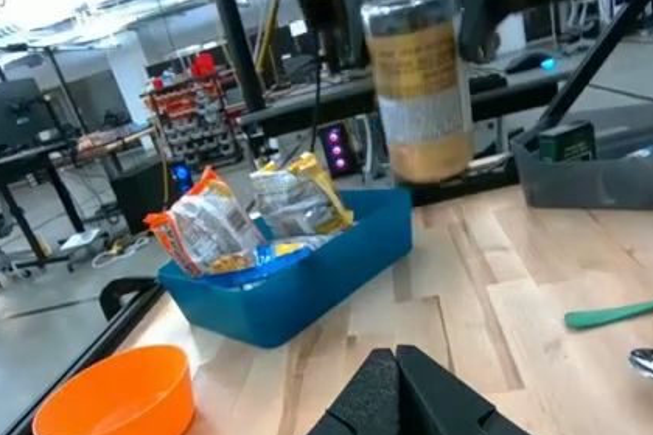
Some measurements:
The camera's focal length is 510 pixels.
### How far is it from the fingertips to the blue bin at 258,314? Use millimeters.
361 millimeters

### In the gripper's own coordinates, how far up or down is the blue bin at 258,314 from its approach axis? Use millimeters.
down by 131 millimeters

